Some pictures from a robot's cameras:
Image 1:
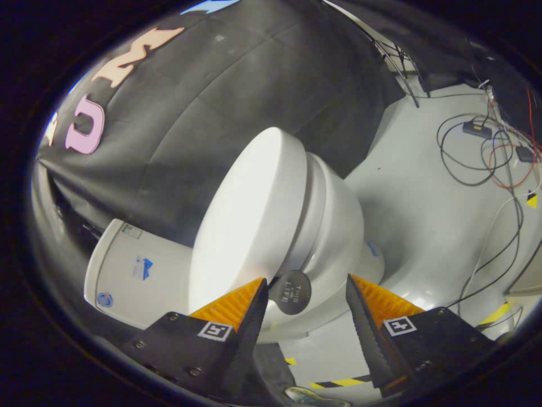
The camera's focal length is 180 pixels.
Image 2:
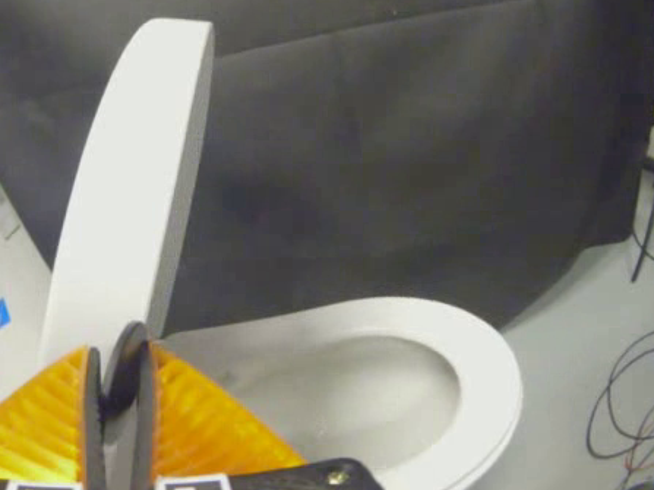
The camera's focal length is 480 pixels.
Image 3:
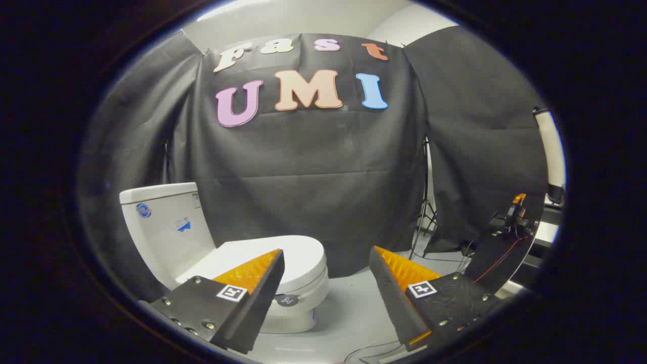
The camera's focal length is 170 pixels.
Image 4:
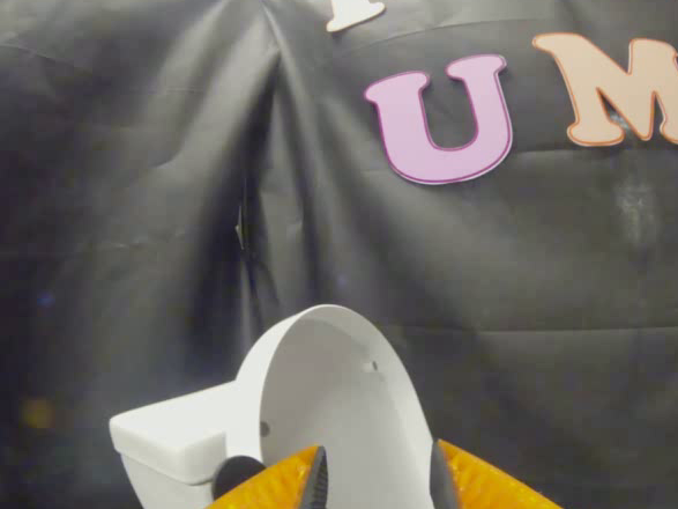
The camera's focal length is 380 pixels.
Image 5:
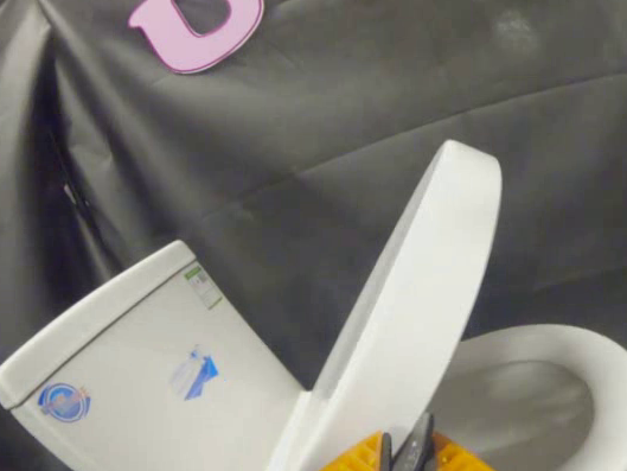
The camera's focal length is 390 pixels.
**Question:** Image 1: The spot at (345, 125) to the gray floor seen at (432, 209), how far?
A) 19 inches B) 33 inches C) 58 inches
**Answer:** A

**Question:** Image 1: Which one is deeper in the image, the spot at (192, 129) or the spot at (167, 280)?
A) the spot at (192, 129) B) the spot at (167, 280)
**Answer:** A

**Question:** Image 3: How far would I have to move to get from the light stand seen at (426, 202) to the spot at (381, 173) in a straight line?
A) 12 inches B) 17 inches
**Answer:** B

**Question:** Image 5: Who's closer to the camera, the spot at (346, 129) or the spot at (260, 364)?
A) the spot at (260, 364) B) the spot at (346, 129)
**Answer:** A

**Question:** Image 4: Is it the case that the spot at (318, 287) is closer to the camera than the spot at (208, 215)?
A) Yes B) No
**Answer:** B

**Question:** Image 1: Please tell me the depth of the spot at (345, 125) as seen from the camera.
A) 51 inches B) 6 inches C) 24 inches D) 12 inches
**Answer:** C

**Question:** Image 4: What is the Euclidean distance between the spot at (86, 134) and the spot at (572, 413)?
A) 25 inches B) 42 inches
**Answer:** B

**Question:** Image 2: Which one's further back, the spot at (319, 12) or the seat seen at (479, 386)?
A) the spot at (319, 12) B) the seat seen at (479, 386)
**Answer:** A

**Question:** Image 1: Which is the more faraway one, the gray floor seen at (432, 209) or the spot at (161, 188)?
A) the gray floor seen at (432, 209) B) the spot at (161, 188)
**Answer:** B

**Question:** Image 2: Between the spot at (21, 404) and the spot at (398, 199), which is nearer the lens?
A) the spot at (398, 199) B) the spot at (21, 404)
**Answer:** B

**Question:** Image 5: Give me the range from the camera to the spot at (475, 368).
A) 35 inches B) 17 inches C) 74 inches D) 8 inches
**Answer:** B

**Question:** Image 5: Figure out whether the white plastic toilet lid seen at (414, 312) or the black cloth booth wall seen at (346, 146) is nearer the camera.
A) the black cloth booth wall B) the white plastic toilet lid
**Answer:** B

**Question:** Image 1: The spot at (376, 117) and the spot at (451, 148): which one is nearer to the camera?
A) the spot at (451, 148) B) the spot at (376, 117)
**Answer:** A

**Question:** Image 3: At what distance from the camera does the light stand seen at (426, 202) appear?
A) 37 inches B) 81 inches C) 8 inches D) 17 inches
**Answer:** A

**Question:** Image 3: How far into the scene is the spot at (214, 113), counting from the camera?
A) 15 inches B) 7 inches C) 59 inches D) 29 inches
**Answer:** D

